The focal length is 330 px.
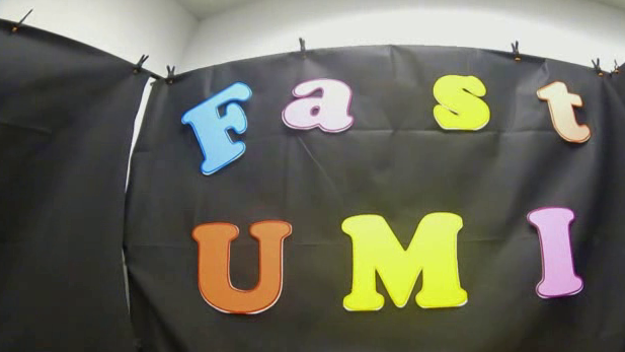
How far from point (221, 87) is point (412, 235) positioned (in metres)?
0.895

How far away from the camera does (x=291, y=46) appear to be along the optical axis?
48.09 inches

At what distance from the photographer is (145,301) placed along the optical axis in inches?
34.24

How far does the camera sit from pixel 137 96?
3.461 feet

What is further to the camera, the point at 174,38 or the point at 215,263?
the point at 174,38

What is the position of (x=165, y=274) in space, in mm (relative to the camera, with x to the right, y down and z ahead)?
(-468, 309, 889)

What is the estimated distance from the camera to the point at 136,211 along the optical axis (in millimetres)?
991

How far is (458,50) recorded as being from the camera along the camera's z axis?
1031 millimetres

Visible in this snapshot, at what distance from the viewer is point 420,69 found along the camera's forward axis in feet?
3.324

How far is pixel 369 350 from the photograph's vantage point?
699 mm

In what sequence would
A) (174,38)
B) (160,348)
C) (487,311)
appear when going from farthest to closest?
(174,38) > (160,348) > (487,311)

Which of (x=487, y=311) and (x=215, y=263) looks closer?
(x=487, y=311)

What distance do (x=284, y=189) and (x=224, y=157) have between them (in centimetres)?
24.6

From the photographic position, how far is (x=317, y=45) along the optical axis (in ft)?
3.913

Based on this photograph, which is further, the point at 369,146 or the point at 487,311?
the point at 369,146

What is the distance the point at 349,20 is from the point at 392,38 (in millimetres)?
224

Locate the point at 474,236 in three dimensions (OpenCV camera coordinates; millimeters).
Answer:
(428, 169, 765)

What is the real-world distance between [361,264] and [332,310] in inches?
6.23

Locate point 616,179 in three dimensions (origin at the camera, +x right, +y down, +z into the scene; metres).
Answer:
(0.906, -0.067, 0.672)

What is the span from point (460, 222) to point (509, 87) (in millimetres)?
595

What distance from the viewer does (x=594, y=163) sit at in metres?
0.716

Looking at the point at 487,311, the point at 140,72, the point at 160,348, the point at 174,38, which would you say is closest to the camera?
the point at 487,311

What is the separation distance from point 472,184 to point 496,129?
0.238 metres
